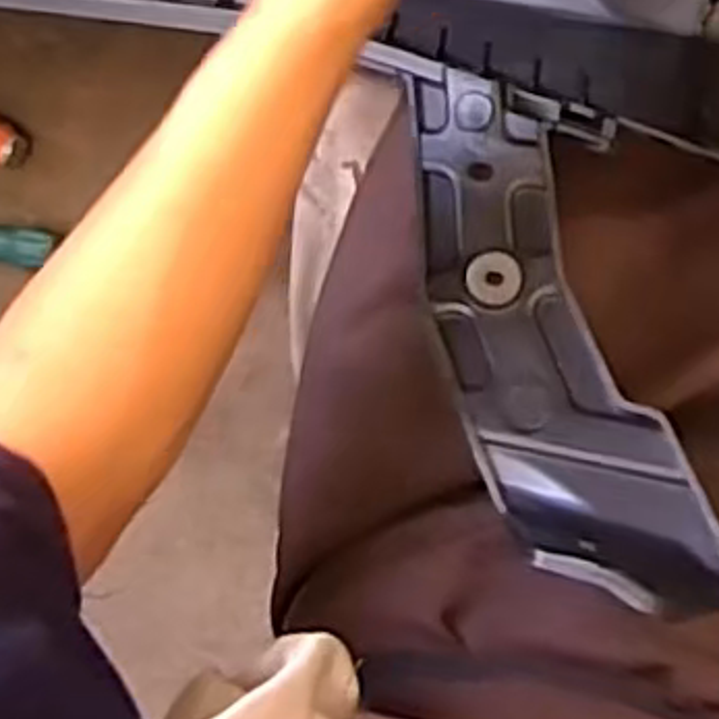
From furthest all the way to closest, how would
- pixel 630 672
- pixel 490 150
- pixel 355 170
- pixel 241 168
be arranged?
1. pixel 355 170
2. pixel 490 150
3. pixel 630 672
4. pixel 241 168

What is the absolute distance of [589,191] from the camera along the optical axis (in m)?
0.54

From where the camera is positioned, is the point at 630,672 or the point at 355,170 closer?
the point at 630,672

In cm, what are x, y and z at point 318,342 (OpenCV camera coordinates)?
(-1.8, -0.8, 55.8)

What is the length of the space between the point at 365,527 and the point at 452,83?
19.0cm

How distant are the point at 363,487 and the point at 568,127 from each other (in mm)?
175

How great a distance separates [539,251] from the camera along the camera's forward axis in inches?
18.39

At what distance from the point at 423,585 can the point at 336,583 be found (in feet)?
0.18

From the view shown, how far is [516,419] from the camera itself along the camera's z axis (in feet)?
1.44

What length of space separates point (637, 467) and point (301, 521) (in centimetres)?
18.5

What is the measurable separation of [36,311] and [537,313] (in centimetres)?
18.1

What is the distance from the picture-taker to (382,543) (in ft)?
1.69

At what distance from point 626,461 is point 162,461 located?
16.4 centimetres

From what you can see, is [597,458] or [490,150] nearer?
[597,458]

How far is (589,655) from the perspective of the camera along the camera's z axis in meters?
0.45

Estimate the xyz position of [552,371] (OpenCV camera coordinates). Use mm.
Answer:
(71, 4, 447)

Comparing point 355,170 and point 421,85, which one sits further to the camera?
point 355,170

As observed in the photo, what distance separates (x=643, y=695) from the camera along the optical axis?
1.441 ft

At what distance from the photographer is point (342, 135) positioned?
1.876ft

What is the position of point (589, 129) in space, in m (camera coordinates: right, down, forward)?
(0.097, -0.097, 0.498)

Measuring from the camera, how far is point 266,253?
0.43 meters

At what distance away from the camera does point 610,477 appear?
0.42 m

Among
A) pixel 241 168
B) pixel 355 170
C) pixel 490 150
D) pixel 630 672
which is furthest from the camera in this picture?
pixel 355 170
